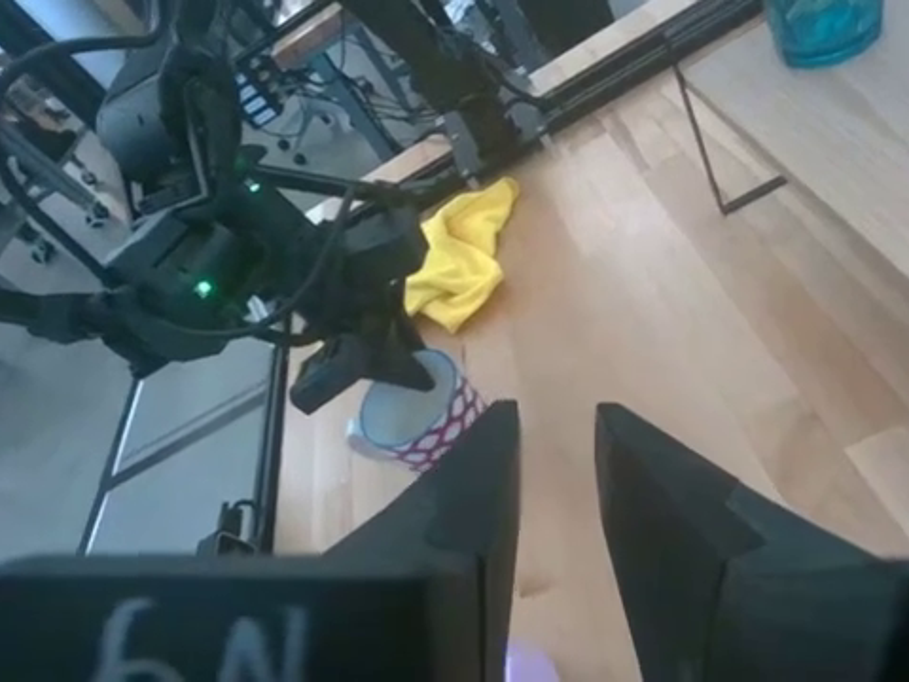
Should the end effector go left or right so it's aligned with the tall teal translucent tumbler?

right

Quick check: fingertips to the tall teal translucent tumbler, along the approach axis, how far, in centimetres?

33.5 cm

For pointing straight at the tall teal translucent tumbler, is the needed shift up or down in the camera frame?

up

